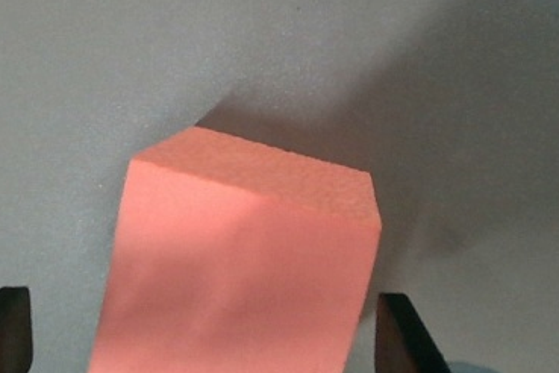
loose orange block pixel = <237, 299>
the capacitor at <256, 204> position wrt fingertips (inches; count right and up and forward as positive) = no capacitor in this image
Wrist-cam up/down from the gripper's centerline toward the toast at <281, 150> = not in view
